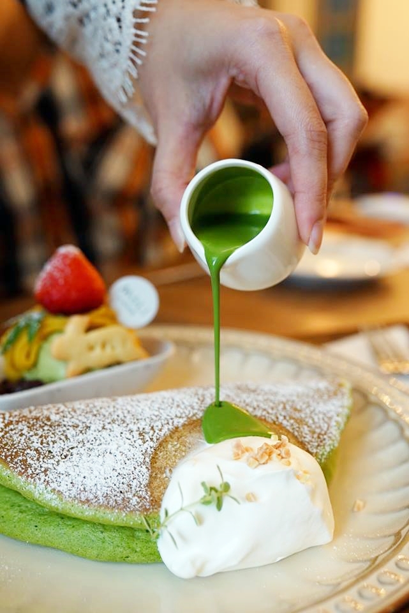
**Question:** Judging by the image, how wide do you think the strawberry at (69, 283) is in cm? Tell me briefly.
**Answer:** Just about 3.4cm.

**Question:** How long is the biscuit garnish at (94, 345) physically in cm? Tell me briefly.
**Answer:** Approximately 4.4cm.

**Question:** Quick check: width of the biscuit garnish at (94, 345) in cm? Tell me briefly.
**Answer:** Close to 2.6cm.

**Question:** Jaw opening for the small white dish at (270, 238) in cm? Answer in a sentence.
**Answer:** I'd estimate 5.3cm.

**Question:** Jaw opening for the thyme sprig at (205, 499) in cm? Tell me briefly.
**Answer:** 1.7cm or so.

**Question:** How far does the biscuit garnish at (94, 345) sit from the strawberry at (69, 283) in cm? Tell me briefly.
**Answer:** Around 3.3cm, point to point.

